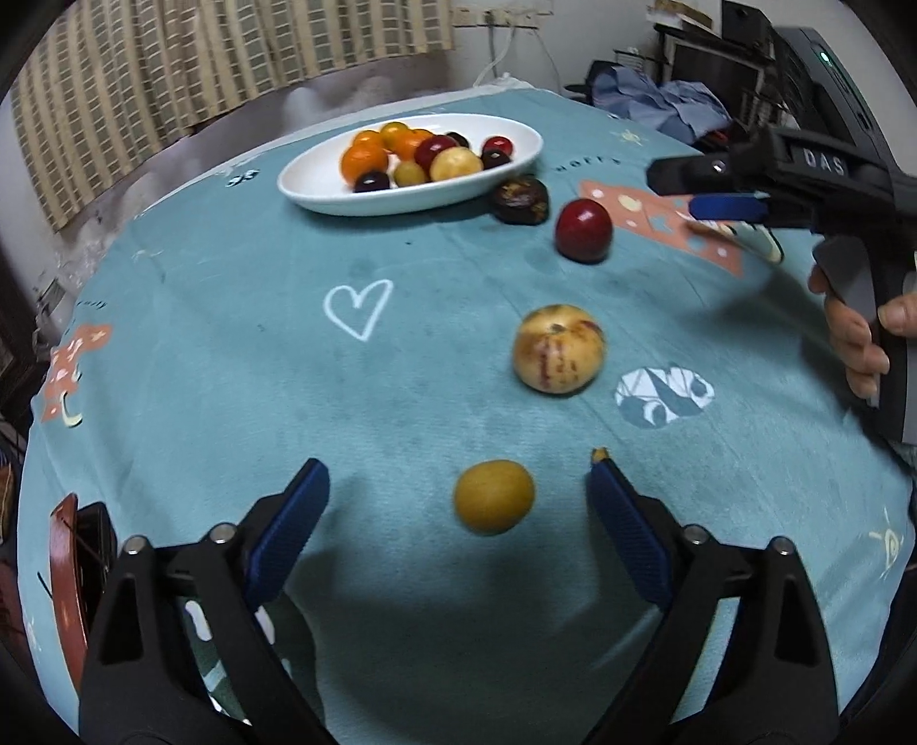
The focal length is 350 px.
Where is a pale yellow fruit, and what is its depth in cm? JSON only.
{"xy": [559, 350], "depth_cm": 13.2}
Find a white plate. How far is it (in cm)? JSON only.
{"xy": [310, 179], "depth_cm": 30.1}
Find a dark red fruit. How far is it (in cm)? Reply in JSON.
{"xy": [584, 228], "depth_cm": 18.8}
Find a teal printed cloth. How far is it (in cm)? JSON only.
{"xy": [246, 334], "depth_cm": 18.9}
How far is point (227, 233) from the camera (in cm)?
28.1
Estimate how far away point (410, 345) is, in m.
0.17
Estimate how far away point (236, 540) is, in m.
0.07
